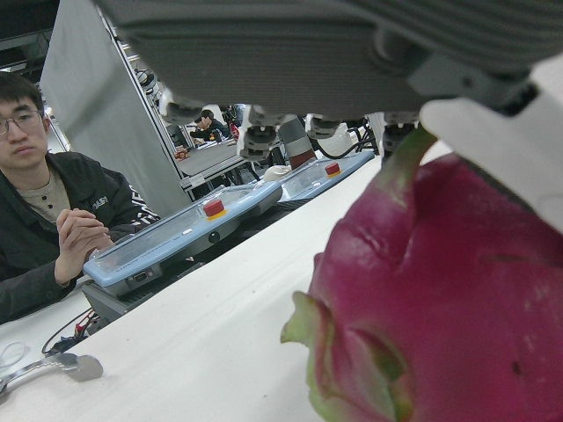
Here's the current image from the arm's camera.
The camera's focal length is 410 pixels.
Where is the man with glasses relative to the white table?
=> Next to it, at its left side
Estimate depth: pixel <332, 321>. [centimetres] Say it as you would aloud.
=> ten centimetres
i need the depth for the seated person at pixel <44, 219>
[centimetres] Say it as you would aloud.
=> one hundred one centimetres
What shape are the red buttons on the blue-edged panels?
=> Round, like short cylinders
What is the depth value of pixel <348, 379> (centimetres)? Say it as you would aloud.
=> ten centimetres
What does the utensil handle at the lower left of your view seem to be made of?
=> It seems to be made of shiny metal.
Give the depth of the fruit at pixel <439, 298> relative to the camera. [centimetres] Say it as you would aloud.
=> nine centimetres
